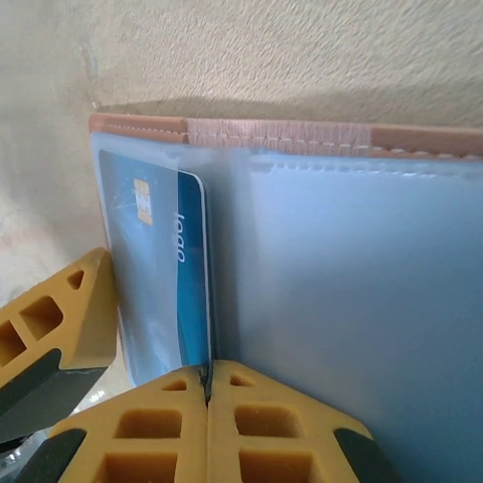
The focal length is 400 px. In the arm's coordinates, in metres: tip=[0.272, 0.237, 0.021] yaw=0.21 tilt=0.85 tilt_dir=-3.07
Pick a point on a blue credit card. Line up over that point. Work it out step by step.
Blue credit card: at (155, 272)
Where the gripper would land: (233, 368)
Error right in the image: about -0.026 m
Error up in the image: about 0.019 m
Image right, in the arm's axes = (cos(yaw), sin(yaw)) = (cos(0.21), sin(0.21)) = (0.978, 0.208)
Image up, in the arm's axes = (-sin(yaw), cos(yaw)) = (-0.208, 0.978)
Move = error right * image right + error up * image up = -0.026 * (0.978, 0.208) + 0.019 * (-0.208, 0.978) = (-0.029, 0.013) m
New position = tip + move = (0.272, 0.237) + (-0.029, 0.013) = (0.243, 0.250) m
Length of the move = sqrt((-0.029)^2 + 0.013^2) = 0.032 m
Already lined up (within 0.02 m)? 0.032 >= 0.02, so no
